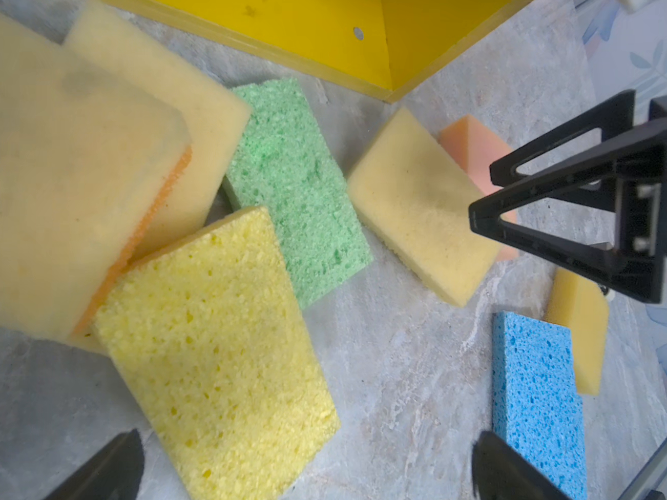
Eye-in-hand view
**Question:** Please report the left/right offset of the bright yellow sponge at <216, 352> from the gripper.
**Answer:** left by 4 cm

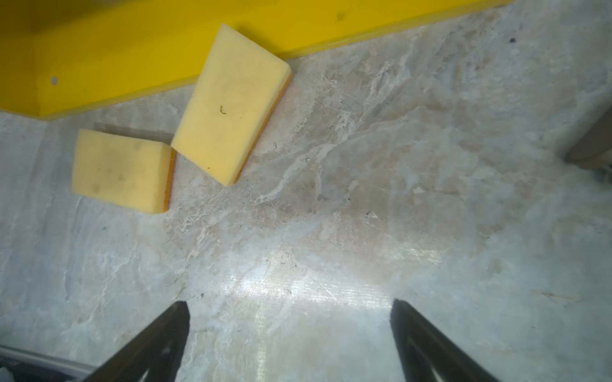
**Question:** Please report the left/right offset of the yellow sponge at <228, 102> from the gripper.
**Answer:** left by 5 cm

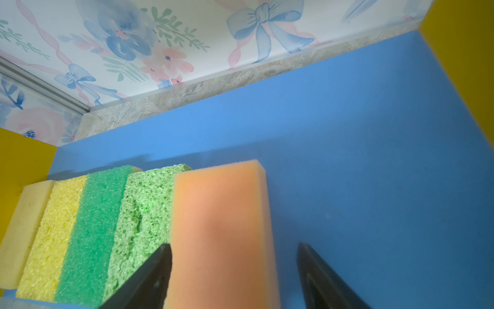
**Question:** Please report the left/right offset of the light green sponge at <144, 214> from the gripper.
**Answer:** left by 8 cm

